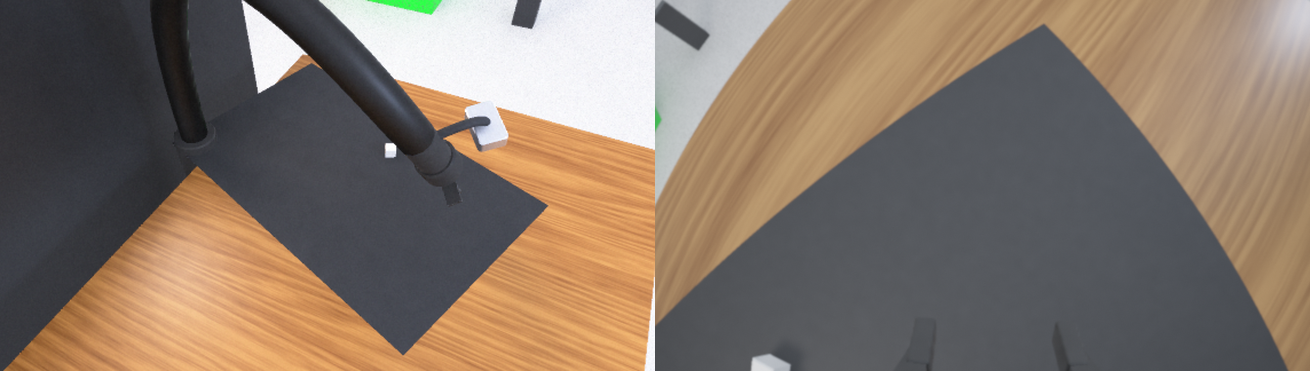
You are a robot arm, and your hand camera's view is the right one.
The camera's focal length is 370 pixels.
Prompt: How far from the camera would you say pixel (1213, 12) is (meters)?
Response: 0.219 meters

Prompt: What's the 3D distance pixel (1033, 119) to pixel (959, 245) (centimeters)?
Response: 8.8 centimeters

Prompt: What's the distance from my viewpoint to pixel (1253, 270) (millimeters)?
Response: 178 millimeters

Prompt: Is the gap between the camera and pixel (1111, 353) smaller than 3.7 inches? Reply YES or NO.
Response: NO

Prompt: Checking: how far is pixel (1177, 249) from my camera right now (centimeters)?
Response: 19.1 centimeters

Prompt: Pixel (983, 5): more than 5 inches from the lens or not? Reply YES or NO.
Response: YES

